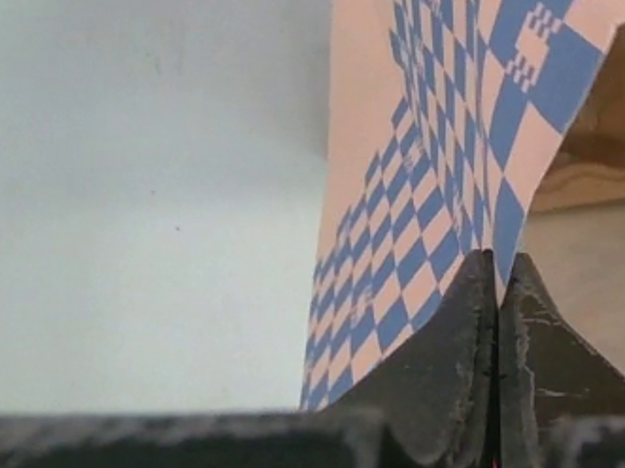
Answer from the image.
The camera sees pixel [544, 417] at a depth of 7 cm.
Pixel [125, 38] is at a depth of 42 cm.
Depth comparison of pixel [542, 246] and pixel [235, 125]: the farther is pixel [235, 125].
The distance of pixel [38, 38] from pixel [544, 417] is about 40 cm.
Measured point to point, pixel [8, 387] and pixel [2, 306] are 4 cm apart.
